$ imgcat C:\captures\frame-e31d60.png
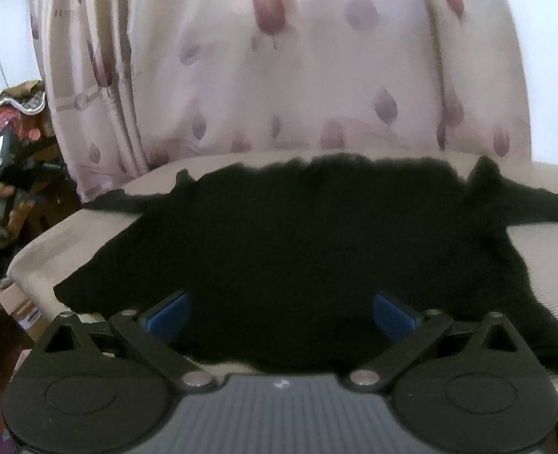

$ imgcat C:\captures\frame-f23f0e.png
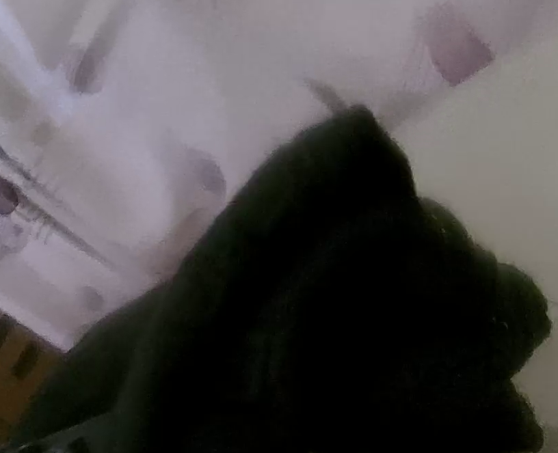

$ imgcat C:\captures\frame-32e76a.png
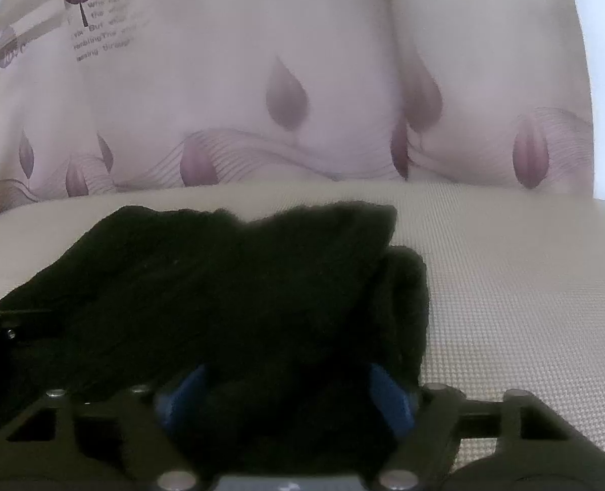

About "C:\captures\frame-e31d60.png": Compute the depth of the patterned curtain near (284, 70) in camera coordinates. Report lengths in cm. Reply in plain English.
The camera is 59.4 cm from the patterned curtain near (284, 70).

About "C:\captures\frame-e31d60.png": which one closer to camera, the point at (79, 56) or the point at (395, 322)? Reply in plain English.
Going with the point at (395, 322).

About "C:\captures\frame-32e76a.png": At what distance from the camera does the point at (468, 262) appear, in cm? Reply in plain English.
Depth: 26.2 cm.

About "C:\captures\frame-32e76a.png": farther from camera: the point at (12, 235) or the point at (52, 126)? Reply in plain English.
The point at (52, 126) is deeper.

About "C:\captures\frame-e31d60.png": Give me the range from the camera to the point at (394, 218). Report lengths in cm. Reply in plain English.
About 31.4 cm from the camera.

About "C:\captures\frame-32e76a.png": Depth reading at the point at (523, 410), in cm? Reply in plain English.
Roughly 7.2 cm from the viewpoint.

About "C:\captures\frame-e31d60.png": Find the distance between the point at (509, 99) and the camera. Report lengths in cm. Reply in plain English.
The camera is 43.8 cm from the point at (509, 99).

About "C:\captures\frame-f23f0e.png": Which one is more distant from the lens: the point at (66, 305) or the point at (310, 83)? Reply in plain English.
Probably the point at (66, 305).

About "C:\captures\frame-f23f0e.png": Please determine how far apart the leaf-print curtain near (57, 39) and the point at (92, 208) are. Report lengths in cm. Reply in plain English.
Roughly 26.5 cm in a straight line.

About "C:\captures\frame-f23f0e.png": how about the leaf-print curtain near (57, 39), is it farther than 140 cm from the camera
no

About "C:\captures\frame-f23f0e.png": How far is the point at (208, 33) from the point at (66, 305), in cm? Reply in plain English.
Somewhere around 77.2 cm.

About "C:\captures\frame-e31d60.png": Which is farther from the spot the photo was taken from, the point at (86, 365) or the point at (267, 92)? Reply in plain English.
The point at (267, 92) is the farther one.

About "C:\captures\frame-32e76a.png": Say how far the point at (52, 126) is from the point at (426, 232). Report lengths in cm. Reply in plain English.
59.8 cm

